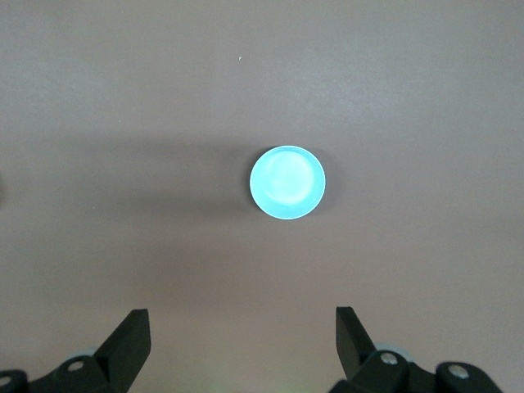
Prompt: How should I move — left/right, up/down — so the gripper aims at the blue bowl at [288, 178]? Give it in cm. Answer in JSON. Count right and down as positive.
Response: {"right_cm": 5.6, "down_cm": -4.9}

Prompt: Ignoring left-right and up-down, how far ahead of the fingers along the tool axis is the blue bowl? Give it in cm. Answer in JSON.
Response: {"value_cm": 38.4}

